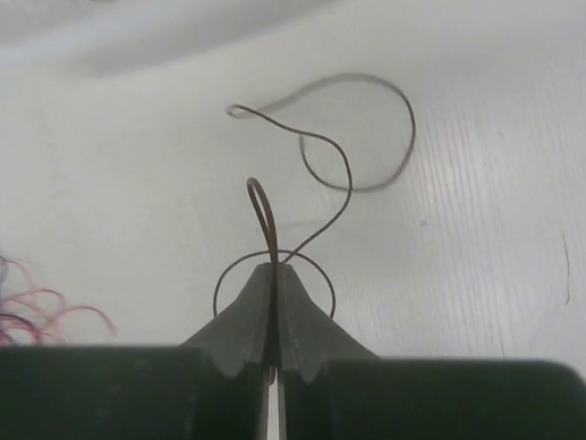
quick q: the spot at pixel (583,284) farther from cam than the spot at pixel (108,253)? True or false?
false
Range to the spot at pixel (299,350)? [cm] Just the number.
7.7
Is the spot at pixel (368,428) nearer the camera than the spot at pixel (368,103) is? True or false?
true
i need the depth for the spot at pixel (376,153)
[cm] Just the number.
31.6
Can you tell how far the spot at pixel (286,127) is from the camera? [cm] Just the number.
32.7
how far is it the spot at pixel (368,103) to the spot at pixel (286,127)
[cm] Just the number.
6.1
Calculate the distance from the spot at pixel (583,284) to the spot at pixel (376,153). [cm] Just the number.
16.3
